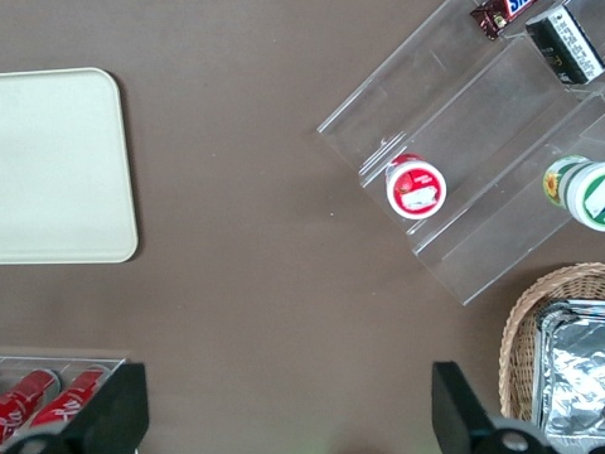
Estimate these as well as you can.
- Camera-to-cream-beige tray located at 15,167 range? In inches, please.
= 26.3
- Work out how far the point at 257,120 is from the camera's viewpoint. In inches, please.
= 24.0
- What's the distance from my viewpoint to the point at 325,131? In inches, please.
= 23.7
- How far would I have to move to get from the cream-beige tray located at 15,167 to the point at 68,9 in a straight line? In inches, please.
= 8.5
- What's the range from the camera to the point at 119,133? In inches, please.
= 24.9
